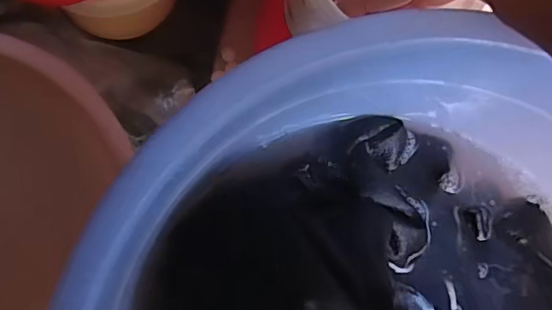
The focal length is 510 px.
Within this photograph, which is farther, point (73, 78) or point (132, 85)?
point (132, 85)

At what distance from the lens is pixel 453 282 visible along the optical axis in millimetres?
386

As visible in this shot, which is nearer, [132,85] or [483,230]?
[483,230]

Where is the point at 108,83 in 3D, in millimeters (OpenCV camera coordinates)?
(-196, -84, 566)

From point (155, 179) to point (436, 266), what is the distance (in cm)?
23.2

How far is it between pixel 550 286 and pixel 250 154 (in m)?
0.227

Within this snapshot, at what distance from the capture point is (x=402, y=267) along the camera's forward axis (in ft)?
1.238

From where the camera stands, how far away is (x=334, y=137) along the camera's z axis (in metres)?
0.373

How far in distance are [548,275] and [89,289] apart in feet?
1.039

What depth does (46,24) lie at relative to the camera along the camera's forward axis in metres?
0.542

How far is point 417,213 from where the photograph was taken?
375mm

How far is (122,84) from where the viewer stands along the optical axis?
1.876 feet

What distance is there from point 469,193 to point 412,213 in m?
0.048

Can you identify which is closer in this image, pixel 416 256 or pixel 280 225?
pixel 280 225

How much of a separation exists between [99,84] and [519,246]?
432 millimetres

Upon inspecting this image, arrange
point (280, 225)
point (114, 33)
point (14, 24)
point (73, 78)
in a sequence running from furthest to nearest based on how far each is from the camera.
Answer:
point (114, 33), point (14, 24), point (73, 78), point (280, 225)

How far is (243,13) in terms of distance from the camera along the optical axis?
24.63 inches

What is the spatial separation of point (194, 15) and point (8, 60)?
266mm

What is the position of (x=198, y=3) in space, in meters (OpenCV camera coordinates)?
(-0.101, -0.198, 0.642)

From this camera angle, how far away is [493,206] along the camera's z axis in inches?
15.45

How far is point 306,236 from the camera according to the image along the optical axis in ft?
0.950

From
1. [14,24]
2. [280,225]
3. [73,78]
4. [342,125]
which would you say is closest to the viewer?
[280,225]

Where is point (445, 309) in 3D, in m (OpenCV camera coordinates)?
(0.113, 0.105, 0.383)
